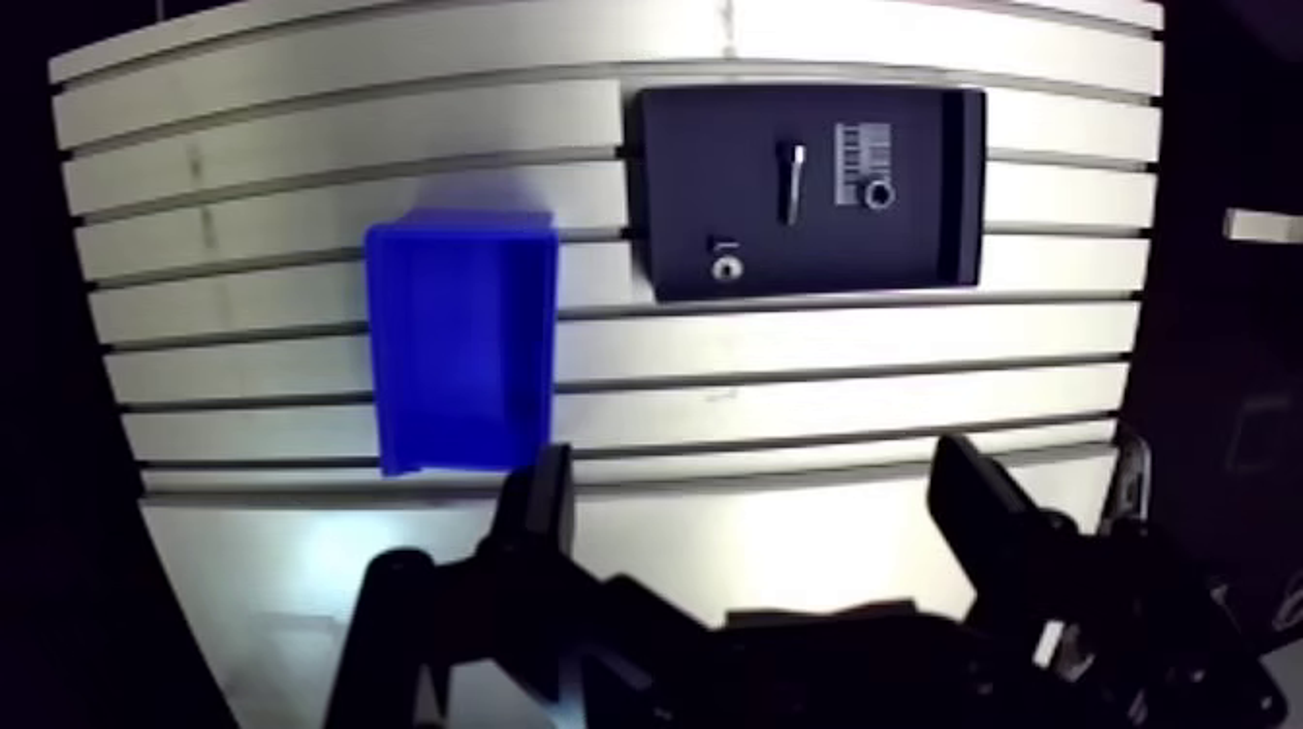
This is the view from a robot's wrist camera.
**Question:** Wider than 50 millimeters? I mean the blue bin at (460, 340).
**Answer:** Yes

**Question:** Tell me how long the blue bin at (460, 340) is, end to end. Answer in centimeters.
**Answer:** 17.4 centimeters

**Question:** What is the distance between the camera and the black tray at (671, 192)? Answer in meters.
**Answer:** 0.431 meters

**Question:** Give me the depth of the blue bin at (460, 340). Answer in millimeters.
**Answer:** 467 millimeters

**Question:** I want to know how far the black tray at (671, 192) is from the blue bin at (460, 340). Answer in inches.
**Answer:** 6.4 inches

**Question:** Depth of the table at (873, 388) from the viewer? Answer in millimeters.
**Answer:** 492 millimeters

